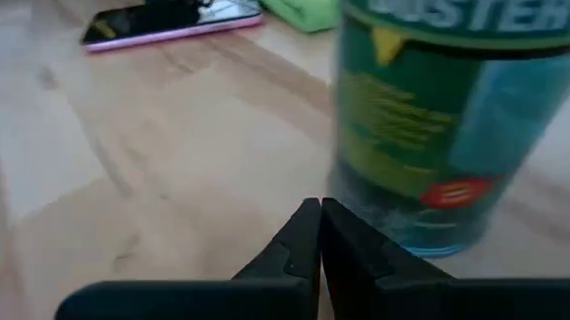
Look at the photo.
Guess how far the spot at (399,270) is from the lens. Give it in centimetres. 6.0
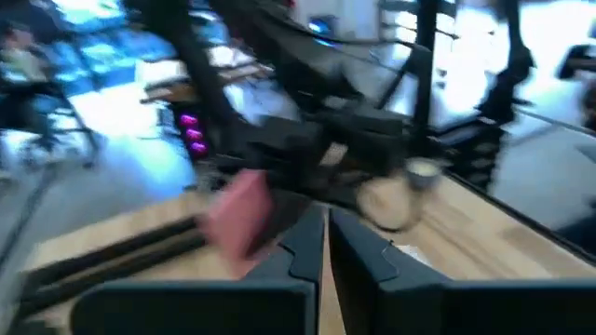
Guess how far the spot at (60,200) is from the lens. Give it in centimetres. 229.6
